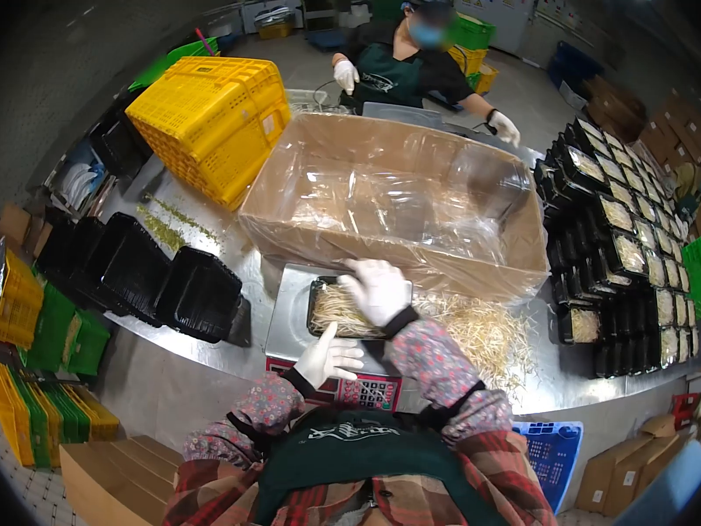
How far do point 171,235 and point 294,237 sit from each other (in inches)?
20.71

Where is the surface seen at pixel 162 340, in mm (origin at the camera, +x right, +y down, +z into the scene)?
(-543, 226, 617)

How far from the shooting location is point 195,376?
1.32m

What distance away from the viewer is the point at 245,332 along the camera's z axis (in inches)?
25.64

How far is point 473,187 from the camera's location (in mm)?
824

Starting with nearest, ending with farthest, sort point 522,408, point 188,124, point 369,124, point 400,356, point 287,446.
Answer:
point 287,446 < point 400,356 < point 188,124 < point 522,408 < point 369,124

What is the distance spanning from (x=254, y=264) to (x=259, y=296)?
0.322ft

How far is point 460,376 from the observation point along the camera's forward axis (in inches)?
13.74

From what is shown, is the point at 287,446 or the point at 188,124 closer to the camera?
the point at 287,446

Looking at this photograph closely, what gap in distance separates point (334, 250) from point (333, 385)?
0.976 feet

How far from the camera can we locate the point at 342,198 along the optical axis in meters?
0.81

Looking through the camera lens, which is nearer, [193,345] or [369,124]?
[193,345]

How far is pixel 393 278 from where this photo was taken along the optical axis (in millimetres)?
456

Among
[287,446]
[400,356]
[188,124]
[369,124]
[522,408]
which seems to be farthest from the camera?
[369,124]

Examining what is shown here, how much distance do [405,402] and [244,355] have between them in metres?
0.42

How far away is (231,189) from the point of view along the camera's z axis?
710 millimetres

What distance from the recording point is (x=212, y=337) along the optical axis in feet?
1.80

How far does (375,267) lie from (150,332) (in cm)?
69.6

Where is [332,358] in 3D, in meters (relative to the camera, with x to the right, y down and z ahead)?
(-0.034, 0.181, 0.487)

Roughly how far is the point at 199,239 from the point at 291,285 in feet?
1.31

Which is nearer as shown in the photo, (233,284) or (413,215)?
(233,284)

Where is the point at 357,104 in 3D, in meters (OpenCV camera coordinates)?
(0.029, -0.691, 1.037)

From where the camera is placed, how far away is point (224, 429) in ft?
1.07
